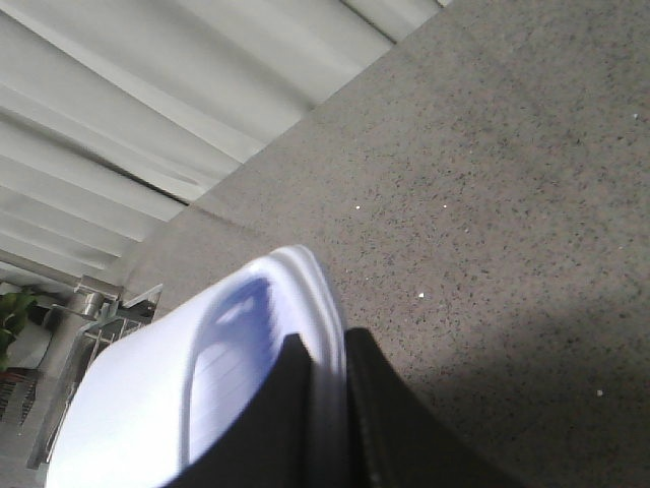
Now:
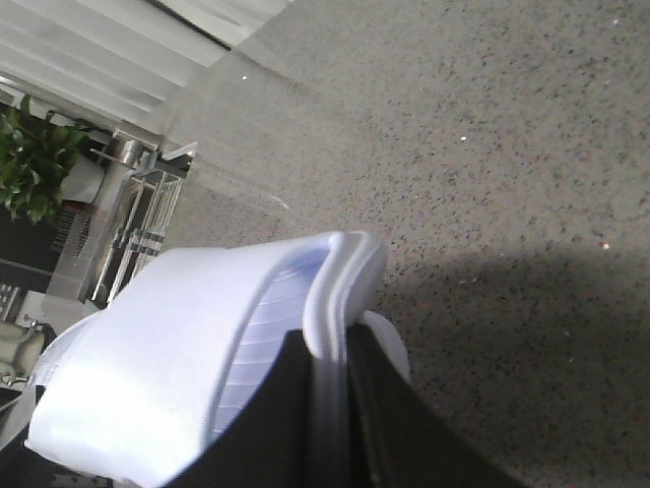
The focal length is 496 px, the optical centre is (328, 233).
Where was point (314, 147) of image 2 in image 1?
hidden
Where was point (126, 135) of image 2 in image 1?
[87, 289]
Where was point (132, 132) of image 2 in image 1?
[93, 286]
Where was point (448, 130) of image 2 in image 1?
[381, 230]
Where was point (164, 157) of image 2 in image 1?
[124, 305]
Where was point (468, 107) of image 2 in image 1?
[392, 213]
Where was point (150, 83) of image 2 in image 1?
[109, 242]
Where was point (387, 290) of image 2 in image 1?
hidden
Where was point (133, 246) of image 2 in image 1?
hidden
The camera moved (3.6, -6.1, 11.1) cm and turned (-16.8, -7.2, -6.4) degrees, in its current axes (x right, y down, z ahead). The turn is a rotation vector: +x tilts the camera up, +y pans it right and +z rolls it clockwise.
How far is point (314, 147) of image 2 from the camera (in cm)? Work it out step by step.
In image 1: hidden, so can't triangulate
Estimated depth ≈ 49.0 cm
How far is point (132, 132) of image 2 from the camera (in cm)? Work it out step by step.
In image 1: (93, 286)
Lens distortion: small
Corrected for the turn = (93, 286) rotated by (16.8, 7.2, 6.4) degrees = (166, 118)
Shift in x = 166 - 132 = 34 px
Pixels from centre = 166 - 328 = -162 px
Depth = (focal length * move right - pixels from centre * move ahead) / shift = (496 * 3.6 - (-162) * 11.1) / 34 = (1785.6 - (-1798.2)) / 34 = 3583.8 / 34 = 105.4 cm
